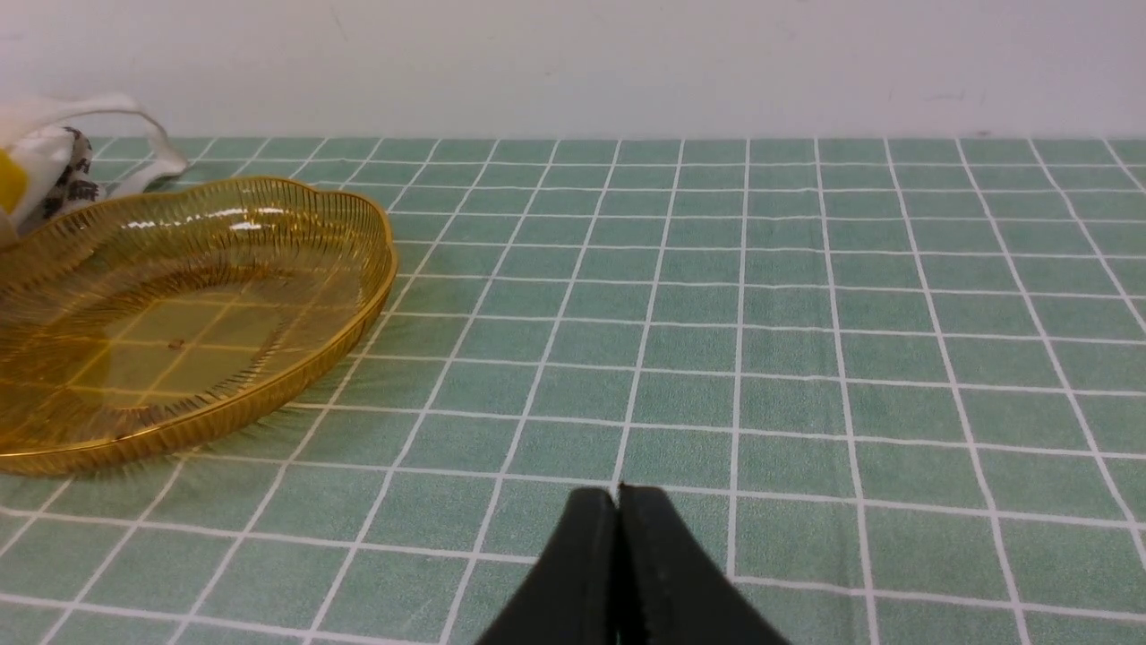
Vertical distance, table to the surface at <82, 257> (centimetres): 1.6
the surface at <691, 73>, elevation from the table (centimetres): 4.9
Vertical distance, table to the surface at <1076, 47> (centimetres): 6.9
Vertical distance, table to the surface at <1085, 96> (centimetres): 3.4
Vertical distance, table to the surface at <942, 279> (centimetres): 0.0
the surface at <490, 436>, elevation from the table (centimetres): 0.0
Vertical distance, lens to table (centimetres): 25.1
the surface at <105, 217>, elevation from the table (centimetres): 3.0
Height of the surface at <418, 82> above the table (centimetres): 3.9
